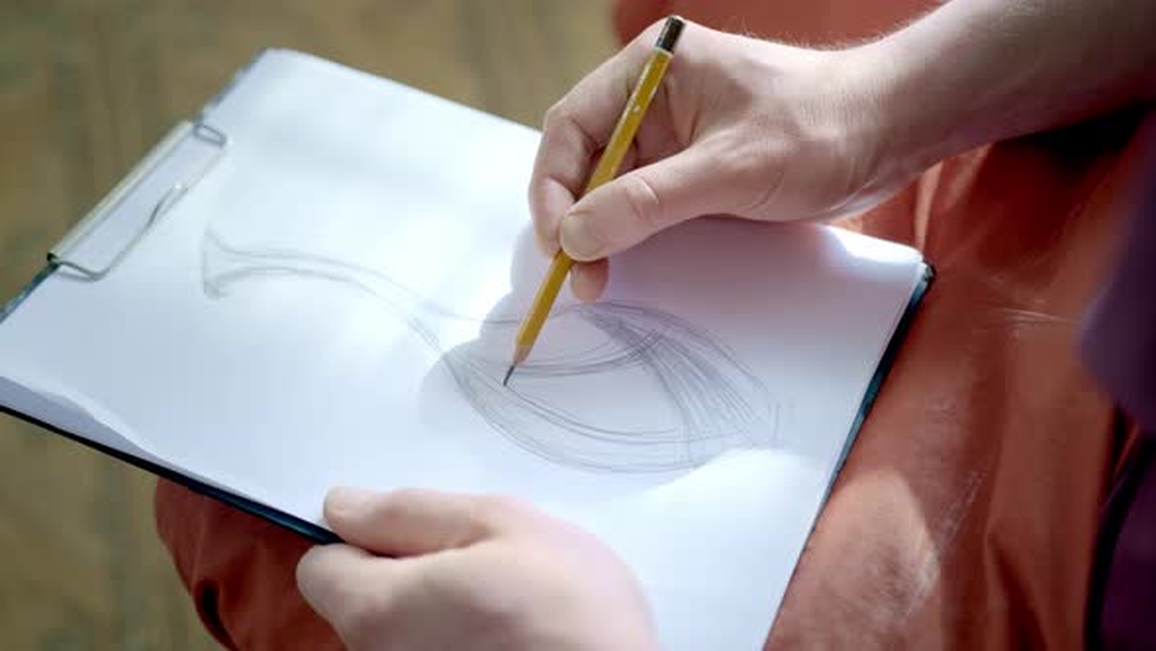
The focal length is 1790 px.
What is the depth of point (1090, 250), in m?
0.667
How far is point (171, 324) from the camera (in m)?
0.721
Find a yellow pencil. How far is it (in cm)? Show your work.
Pixel: (600, 177)
Edges: (506, 381), (678, 20)
Size in the image = sqrt((678 - 506)^2 + (381 - 20)^2) = 400 px
Real size ≈ 16.2 cm
Distance from the camera = focal length * real size / size in the image = 1790 * 16.2 / 400 = 72.5 cm
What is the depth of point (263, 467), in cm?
67.5
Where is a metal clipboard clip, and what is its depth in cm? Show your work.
Pixel: (140, 200)
Edges: (67, 269), (216, 128)
Size in the image = sqrt((216 - 67)^2 + (269 - 128)^2) = 205 px
Real size ≈ 8.8 cm
Distance from the camera = focal length * real size / size in the image = 1790 * 8.8 / 205 = 76.8 cm
